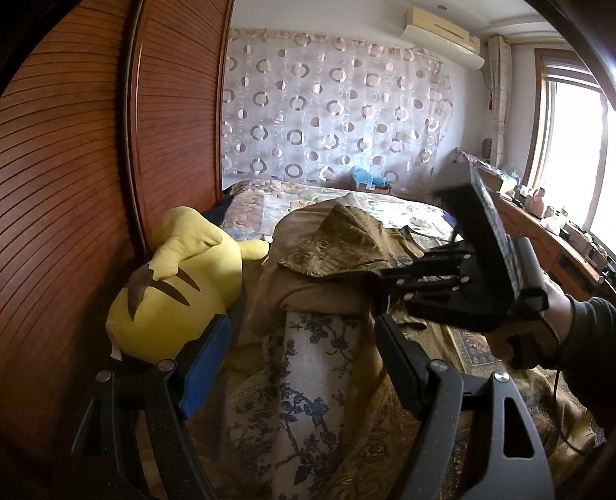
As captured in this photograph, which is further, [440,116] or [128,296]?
[440,116]

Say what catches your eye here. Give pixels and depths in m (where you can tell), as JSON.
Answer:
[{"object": "floral bedspread", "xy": [385, 208], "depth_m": 1.315}, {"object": "yellow plush toy", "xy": [173, 292], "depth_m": 0.364}, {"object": "wooden wardrobe", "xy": [77, 192]}, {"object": "brown patterned cloth", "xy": [339, 242], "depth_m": 0.319}]

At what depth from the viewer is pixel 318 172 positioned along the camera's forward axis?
6.629 feet

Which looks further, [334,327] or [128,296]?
[128,296]

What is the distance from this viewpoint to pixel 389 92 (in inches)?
62.01

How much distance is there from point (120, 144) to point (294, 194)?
100.4 cm

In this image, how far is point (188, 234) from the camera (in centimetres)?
43.0

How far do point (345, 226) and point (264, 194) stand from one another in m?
0.96

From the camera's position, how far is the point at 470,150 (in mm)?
1815

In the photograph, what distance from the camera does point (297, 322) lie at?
23.9cm

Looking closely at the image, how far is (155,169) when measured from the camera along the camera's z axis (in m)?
0.57

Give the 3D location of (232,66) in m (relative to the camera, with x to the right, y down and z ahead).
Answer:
(-0.579, -1.616, 1.443)

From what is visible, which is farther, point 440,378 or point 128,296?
point 128,296

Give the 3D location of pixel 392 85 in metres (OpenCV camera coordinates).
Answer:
(0.775, -1.494, 1.530)

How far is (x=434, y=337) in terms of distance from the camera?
224 millimetres

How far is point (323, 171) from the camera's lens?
79.39 inches

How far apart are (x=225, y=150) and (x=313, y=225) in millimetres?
1922

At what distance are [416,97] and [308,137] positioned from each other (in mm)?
1077
